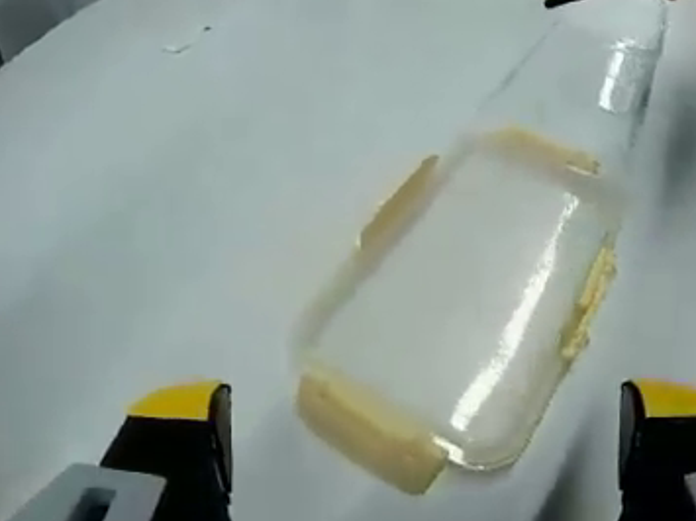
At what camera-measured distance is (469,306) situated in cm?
18.4

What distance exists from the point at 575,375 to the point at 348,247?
0.414ft

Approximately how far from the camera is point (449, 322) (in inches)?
7.15

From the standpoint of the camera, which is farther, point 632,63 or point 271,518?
point 632,63

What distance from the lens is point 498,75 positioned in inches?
11.41

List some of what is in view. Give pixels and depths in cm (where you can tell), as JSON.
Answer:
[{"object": "white table", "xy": [159, 171], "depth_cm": 28.0}, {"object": "clear plastic tub", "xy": [595, 89]}]

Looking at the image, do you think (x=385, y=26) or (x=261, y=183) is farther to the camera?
(x=385, y=26)

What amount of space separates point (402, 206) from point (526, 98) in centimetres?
13.9

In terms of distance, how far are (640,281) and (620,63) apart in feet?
0.805

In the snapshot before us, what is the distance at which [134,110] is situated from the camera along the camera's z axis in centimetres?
34.4

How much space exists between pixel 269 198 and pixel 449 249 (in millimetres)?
111

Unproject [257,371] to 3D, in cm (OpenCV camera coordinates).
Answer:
(-4.3, 5.1, 18.4)

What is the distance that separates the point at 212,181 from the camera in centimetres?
26.3

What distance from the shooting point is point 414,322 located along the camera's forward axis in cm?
18.5

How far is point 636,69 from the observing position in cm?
27.9

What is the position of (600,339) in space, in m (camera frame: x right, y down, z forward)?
(0.111, 0.040, 0.161)

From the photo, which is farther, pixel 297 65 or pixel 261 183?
pixel 297 65

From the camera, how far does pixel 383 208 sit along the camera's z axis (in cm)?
21.9
